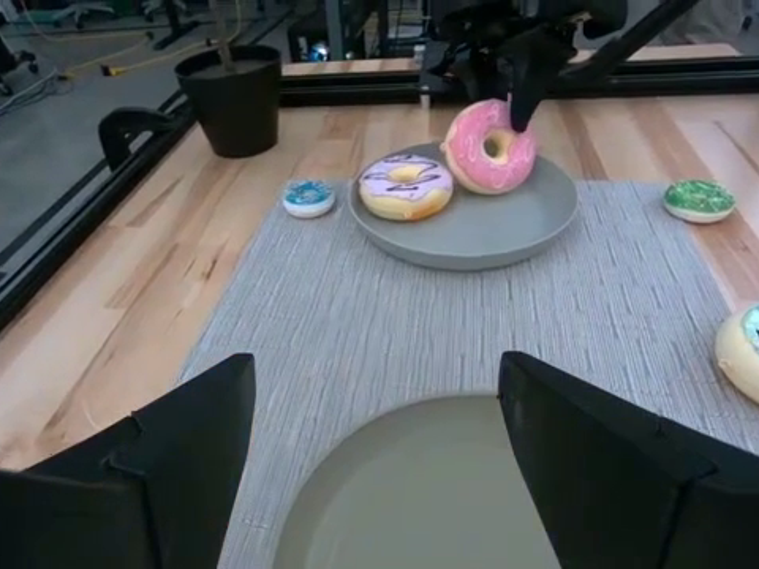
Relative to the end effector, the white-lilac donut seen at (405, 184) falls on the right.
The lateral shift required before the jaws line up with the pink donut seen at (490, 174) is 4.9 in right.
